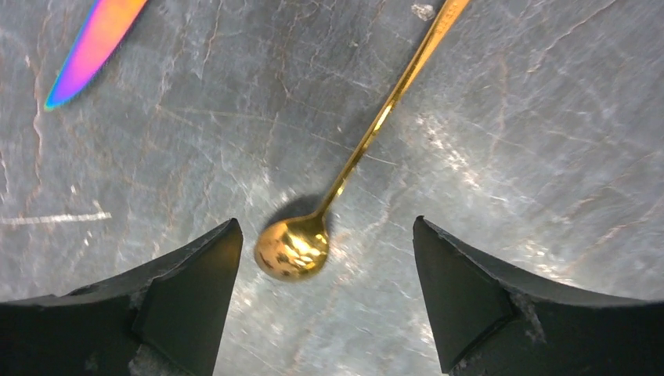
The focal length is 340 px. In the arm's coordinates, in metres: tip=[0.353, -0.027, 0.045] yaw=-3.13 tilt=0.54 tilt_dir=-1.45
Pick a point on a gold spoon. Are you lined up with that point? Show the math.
Gold spoon: pixel (291, 248)
Going straight down, the gripper lands at: (332, 196)
Gap right in the picture: about -0.022 m
Gap up in the picture: about -0.030 m
Picture right, in the arm's axes = (cos(yaw), sin(yaw)) = (cos(-3.13), sin(-3.13)) = (-1.000, -0.012)
Picture up, in the arm's axes = (-sin(yaw), cos(yaw)) = (0.012, -1.000)
Move = gap right * picture right + gap up * picture up = -0.022 * (-1.000, -0.012) + (-0.030) * (0.012, -1.000) = (0.022, 0.030) m
Goal = tip + move = (0.353, -0.027) + (0.022, 0.030) = (0.375, 0.003) m
Length of the move = sqrt(0.022^2 + 0.030^2) = 0.037 m
Lined up (within 0.02 m)? 0.037 >= 0.02, so no
